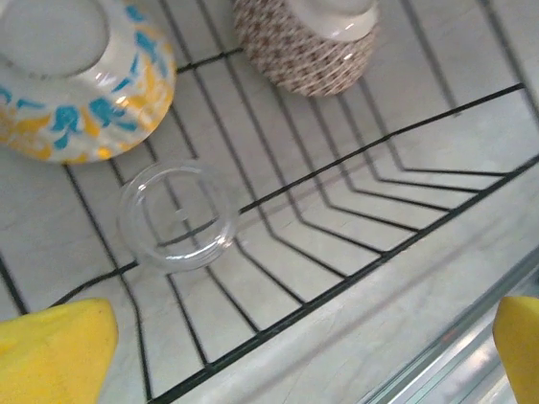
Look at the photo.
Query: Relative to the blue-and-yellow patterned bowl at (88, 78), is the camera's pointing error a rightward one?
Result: Yes.
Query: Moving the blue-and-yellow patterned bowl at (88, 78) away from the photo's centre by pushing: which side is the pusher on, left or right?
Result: Right.
